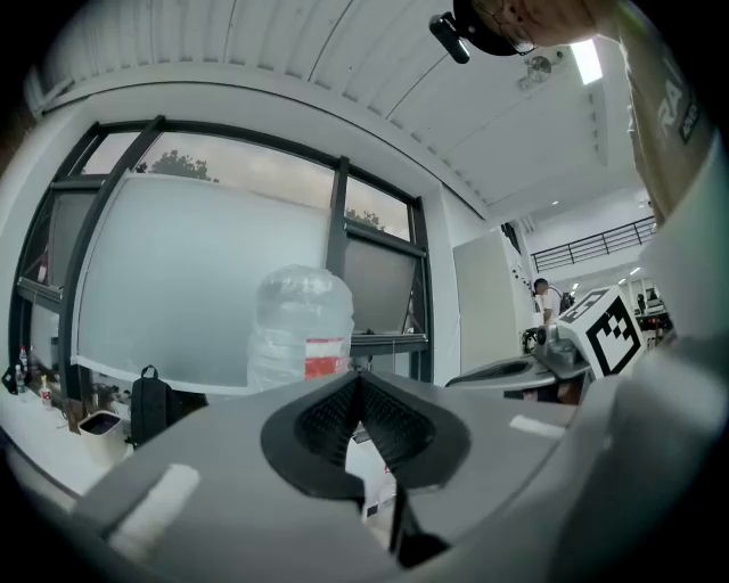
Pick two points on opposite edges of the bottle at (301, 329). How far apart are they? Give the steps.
Real size ≈ 24.2 cm
Edges: (253, 327), (352, 333)
Size in the image = √((352 - 253)² + (333 - 327)²) = 99 px
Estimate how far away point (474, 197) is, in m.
1.889
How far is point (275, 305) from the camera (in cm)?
35.1
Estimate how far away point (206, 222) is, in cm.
76.1
